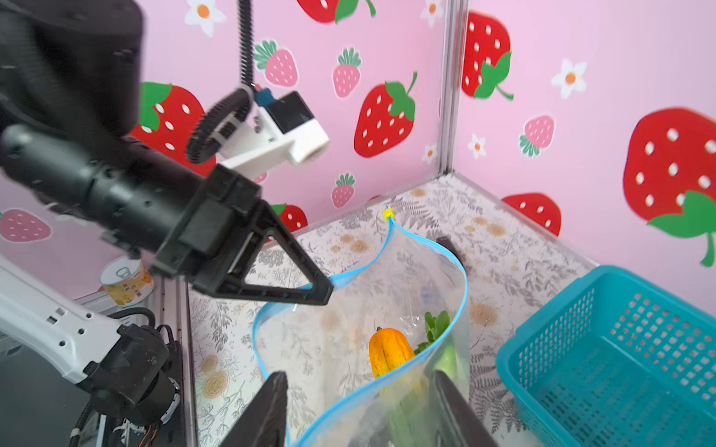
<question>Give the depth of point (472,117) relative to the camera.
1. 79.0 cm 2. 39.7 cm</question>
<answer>1</answer>
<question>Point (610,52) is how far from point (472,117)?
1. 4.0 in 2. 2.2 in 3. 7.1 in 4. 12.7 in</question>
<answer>4</answer>
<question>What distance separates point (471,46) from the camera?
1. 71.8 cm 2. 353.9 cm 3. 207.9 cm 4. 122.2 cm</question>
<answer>1</answer>
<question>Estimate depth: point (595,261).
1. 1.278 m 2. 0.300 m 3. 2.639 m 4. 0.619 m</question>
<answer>4</answer>
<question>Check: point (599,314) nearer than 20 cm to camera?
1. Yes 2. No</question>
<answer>2</answer>
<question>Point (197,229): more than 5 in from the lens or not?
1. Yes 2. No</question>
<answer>1</answer>
